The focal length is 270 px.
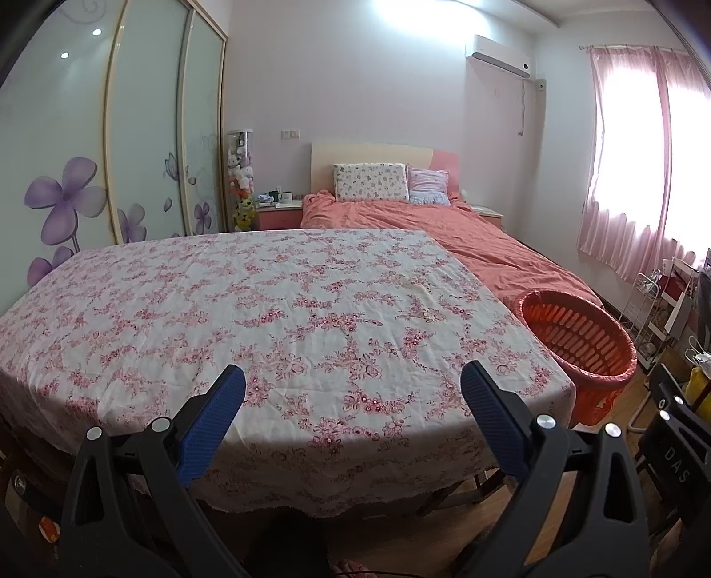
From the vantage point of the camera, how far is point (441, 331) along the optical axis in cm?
34.0

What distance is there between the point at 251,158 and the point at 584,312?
2.73m

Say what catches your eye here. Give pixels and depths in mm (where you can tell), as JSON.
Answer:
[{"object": "wardrobe", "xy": [89, 178]}, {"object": "table", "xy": [267, 311], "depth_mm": 362}]

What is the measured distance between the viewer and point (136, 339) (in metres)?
0.28

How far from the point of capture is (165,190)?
1364 mm

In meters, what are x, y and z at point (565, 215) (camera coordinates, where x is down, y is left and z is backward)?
(-0.821, -2.303, -2.267)

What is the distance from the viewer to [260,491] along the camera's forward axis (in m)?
0.21

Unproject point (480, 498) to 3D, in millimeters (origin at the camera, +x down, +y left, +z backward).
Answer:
(690, -419, -643)

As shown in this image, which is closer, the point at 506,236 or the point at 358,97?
the point at 506,236

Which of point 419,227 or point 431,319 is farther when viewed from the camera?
point 419,227

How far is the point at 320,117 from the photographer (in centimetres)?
221.5

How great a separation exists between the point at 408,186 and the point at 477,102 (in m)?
1.38

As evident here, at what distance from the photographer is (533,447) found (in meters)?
0.06

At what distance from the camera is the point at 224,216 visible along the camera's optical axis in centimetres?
247.5

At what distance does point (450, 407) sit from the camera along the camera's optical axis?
9.16 inches

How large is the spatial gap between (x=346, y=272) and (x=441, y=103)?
2759 mm

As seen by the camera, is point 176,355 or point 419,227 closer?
point 176,355

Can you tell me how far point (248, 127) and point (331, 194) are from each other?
3.582 ft
